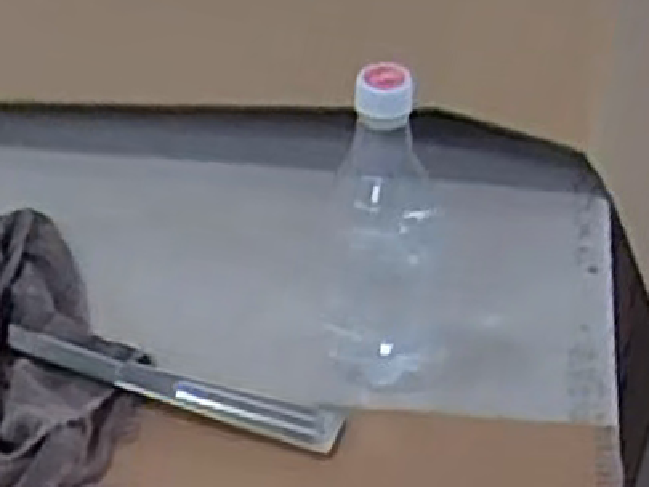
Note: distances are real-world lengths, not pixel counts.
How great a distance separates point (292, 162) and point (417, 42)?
1.446 feet

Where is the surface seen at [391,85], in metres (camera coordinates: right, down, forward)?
(0.035, -0.083, 0.670)

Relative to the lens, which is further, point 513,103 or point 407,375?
point 513,103

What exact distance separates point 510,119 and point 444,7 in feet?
0.579

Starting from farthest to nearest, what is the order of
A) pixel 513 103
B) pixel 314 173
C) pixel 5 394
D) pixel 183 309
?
pixel 513 103
pixel 314 173
pixel 183 309
pixel 5 394

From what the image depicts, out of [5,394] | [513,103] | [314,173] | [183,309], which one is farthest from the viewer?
[513,103]

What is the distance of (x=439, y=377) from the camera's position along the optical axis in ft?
2.607

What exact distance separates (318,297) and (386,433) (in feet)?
0.345

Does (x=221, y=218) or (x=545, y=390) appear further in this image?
(x=221, y=218)

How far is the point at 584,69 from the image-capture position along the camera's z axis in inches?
55.03

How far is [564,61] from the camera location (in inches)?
54.50

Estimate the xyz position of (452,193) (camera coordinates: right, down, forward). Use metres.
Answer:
(0.094, -0.037, 0.932)

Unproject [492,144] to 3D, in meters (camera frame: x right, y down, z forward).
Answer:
(0.127, -0.074, 0.961)

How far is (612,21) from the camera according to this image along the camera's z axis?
4.474 ft

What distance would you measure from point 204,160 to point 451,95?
1.654ft

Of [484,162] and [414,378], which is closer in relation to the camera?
[414,378]

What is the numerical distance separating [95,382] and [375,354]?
0.173 meters

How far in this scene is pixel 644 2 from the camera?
4.458ft

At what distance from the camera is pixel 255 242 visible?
890 mm

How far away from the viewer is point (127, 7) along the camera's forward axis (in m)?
1.418

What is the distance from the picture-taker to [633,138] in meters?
1.464

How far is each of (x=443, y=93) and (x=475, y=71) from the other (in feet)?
0.153

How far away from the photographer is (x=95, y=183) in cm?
96.8
